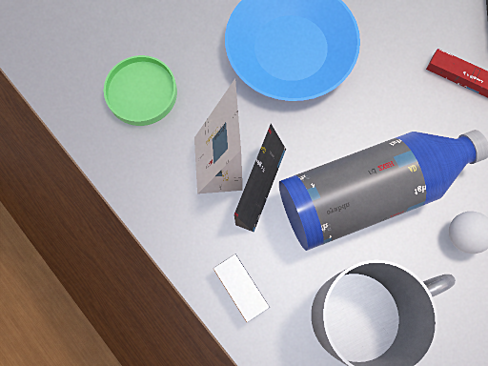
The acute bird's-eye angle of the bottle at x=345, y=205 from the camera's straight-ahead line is 71°.
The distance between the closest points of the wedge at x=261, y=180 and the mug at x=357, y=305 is 82 millimetres.
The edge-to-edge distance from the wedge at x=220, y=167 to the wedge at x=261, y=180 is 6 millimetres.
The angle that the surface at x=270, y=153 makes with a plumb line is 20°.
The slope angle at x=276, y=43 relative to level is 0°.
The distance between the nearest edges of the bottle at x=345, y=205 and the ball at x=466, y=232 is 24 millimetres.
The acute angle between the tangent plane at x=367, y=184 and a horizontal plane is 5°.
